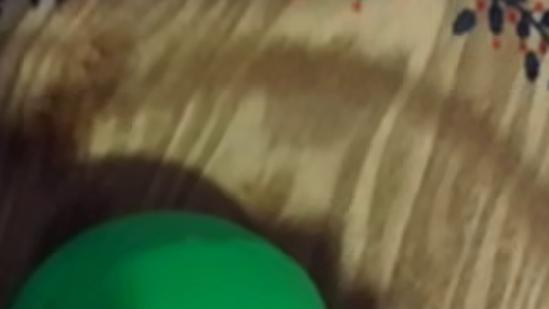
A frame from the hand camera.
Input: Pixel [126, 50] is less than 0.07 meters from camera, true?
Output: no
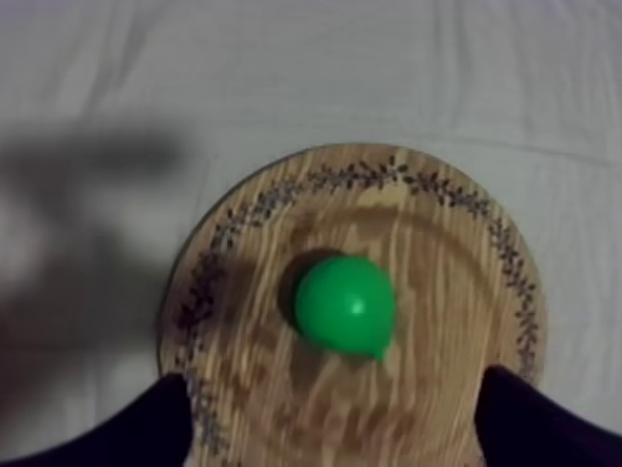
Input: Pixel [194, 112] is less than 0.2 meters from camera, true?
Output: no
